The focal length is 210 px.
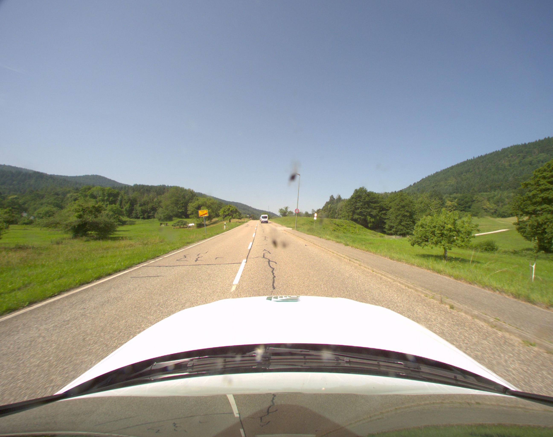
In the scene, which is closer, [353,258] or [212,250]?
[353,258]

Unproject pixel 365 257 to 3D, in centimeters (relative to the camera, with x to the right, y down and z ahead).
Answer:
(313, 147, 758)

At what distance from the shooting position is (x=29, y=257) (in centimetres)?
841

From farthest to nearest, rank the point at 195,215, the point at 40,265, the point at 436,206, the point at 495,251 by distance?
the point at 195,215, the point at 436,206, the point at 495,251, the point at 40,265

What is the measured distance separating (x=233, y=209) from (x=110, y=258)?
6007 cm

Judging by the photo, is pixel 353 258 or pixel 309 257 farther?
pixel 309 257

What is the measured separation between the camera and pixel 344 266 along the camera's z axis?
6.54 meters

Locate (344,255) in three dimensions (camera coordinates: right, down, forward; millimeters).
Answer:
(2484, 1455, 8089)

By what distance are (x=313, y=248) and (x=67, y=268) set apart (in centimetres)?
932

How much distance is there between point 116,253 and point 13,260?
3094 mm

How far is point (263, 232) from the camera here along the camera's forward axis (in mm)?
23003

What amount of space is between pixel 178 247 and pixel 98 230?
46.1 meters

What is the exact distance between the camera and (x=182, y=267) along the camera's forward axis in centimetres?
696

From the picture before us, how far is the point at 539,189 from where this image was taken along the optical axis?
100ft

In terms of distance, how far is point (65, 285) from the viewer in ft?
15.9

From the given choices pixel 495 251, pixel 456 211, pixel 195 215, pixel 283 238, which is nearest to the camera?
pixel 283 238

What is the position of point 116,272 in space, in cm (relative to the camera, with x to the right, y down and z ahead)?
(-502, 165, 633)

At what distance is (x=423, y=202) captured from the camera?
187ft

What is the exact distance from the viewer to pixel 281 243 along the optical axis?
42.9 ft

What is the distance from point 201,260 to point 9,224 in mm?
34593

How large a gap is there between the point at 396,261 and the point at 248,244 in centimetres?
795

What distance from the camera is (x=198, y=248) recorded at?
11315 mm

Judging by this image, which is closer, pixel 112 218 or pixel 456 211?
pixel 456 211
